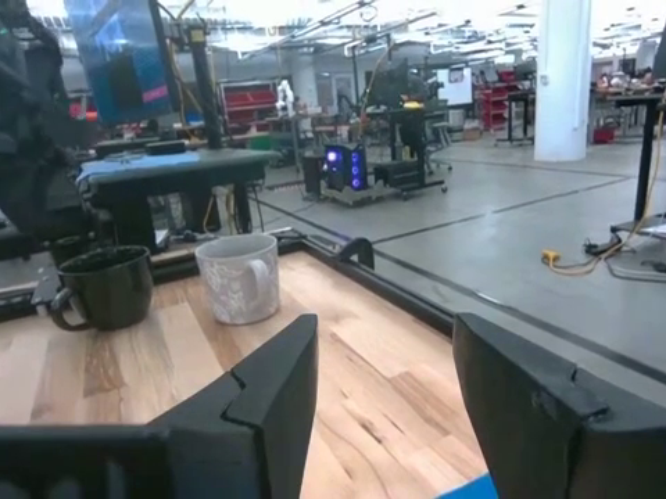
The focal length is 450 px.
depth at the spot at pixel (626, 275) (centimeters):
258.9
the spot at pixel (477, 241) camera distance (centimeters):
338.6
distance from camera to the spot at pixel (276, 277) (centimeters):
57.7
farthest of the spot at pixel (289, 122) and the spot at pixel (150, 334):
spot at pixel (289, 122)
